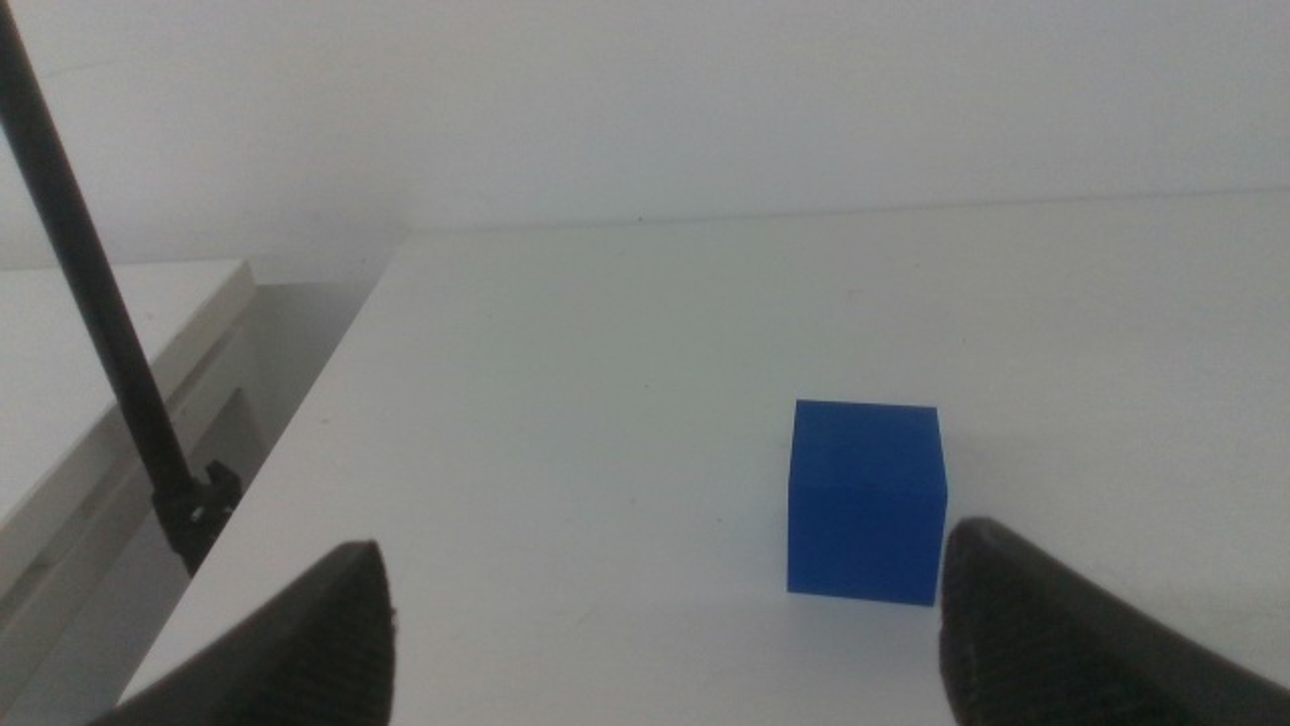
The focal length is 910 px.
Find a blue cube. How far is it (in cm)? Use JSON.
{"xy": [867, 501], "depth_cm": 30.2}
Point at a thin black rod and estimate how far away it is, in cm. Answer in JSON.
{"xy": [91, 285], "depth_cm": 41.1}
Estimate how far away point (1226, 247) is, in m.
0.541
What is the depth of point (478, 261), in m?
0.620
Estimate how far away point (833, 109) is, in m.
0.590
